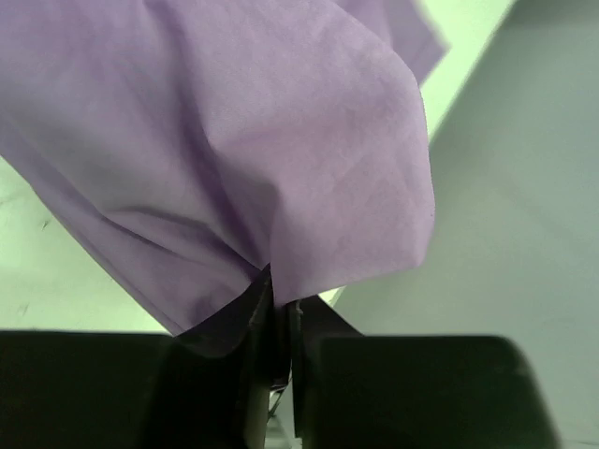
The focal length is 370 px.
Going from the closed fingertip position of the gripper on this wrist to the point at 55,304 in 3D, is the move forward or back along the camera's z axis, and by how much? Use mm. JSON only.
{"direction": "forward", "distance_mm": 76}

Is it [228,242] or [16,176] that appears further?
[16,176]

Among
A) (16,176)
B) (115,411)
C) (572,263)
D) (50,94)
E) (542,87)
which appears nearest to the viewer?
(115,411)

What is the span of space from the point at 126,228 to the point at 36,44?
8.6 cm

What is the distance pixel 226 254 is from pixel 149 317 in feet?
0.439

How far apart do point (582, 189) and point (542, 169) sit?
0.032 metres

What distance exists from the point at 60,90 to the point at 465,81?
1.024 ft

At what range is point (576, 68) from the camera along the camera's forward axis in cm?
29.0

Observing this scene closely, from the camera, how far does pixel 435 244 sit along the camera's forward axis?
32.5cm

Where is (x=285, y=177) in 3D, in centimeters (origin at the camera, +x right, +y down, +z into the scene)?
(-0.5, -1.8, 12.7)

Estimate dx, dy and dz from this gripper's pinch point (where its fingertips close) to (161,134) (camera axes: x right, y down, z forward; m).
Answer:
(-0.052, -0.057, 0.005)

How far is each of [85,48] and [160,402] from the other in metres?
0.174

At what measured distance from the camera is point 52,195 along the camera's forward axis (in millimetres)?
179

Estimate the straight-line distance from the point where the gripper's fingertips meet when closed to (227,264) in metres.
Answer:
0.027

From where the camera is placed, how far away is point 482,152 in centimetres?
32.2

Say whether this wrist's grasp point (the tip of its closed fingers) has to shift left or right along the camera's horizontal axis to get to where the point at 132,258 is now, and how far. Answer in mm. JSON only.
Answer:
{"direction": "left", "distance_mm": 74}

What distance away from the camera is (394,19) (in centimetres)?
25.4

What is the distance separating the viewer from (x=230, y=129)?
13.3cm

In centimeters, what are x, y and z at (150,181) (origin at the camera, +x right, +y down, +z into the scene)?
(-6.4, -2.1, 15.6)

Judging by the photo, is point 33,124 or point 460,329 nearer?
point 33,124

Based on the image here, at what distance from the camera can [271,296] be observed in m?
0.105

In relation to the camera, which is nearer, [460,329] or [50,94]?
[50,94]

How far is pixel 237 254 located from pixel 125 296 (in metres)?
0.130

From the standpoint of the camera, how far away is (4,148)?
17.6 centimetres

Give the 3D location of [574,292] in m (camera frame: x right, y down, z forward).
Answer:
(0.186, 0.042, 0.245)

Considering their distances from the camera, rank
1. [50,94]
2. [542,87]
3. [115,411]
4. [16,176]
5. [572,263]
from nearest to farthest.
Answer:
1. [115,411]
2. [50,94]
3. [16,176]
4. [572,263]
5. [542,87]

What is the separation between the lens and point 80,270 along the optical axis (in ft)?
0.736
